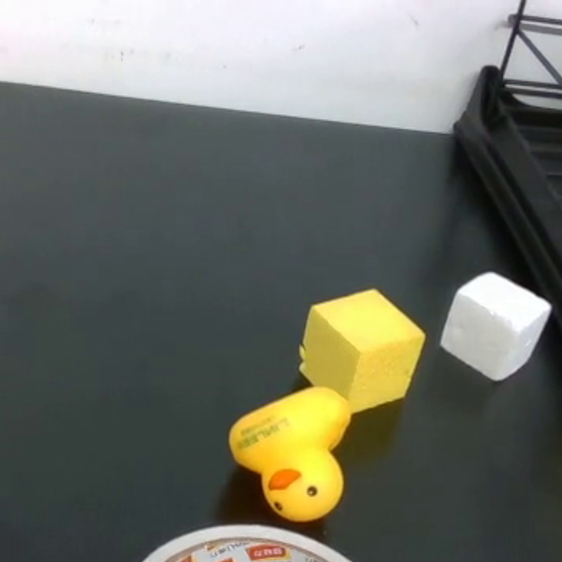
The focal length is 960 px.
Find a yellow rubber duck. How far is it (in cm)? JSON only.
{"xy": [284, 441], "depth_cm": 34.6}
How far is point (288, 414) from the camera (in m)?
0.351
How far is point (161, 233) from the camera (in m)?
0.503
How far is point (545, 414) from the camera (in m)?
0.425
